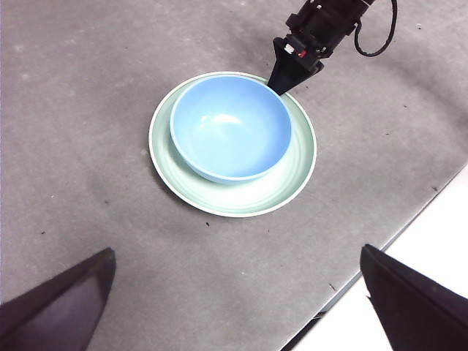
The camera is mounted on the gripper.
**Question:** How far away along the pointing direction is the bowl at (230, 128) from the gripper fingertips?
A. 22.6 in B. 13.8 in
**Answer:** B.

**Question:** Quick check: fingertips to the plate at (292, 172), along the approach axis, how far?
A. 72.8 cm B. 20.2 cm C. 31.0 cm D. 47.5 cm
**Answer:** C.

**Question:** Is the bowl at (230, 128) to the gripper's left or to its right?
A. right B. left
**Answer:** B.

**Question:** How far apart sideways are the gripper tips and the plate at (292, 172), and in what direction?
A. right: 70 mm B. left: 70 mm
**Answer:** A.

